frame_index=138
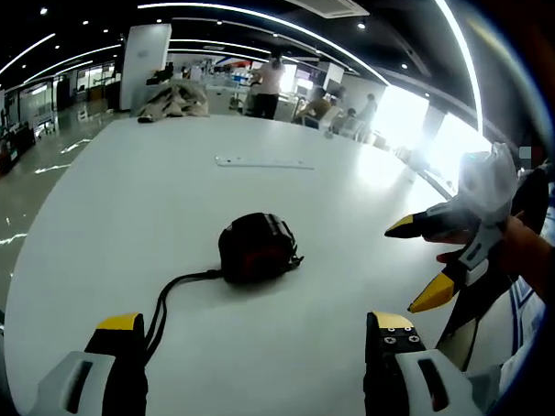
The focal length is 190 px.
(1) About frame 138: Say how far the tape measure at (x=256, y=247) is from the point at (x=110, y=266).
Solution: 8.0 inches
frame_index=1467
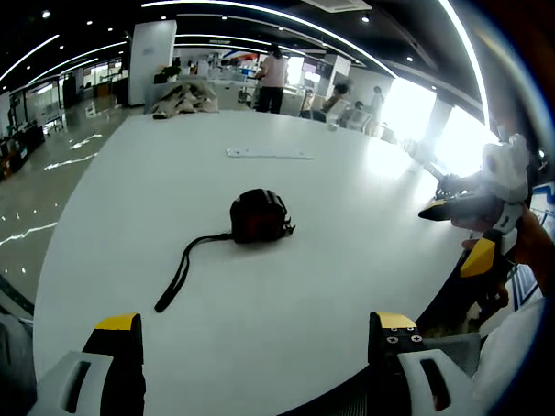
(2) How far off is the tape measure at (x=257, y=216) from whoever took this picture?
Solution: 11.0 inches
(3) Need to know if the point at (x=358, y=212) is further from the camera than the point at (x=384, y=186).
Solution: no
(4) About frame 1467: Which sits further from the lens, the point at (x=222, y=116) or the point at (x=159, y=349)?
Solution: the point at (x=222, y=116)
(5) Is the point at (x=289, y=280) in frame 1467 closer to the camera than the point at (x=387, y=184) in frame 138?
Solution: yes
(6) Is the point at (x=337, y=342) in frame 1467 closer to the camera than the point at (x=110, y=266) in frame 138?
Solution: no
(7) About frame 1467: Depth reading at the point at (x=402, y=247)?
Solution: 16.5 inches
